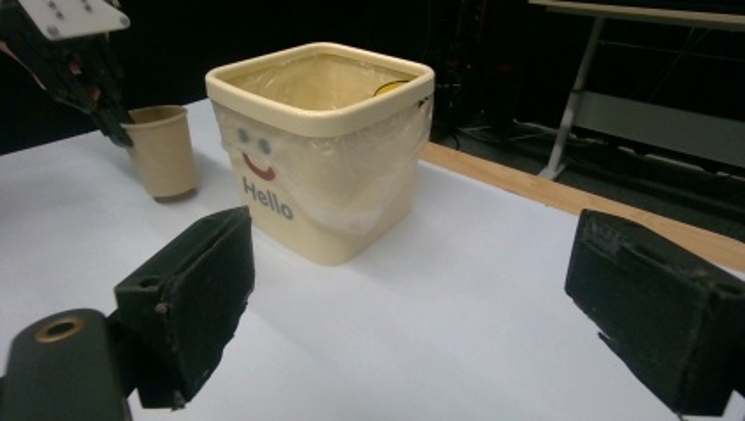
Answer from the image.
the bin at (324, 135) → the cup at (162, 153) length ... 22 cm
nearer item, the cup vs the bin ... the bin
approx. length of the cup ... 10 cm
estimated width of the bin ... 19 cm
